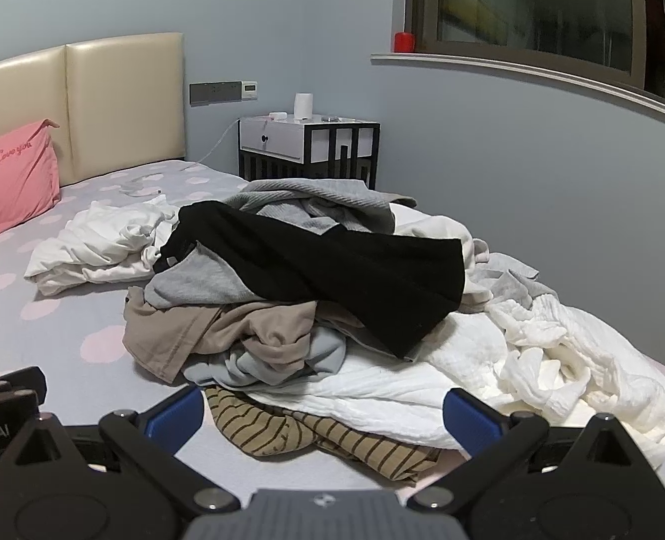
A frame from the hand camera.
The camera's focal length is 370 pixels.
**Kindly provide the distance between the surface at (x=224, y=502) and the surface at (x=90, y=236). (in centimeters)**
54.3 centimeters.

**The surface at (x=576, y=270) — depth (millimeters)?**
1051 millimeters.

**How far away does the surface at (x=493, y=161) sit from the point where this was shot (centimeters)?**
118.6 centimeters.

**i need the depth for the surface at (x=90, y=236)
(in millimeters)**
466 millimeters.

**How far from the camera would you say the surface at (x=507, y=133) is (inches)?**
43.8 inches.

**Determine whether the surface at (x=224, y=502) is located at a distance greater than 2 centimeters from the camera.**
Yes.

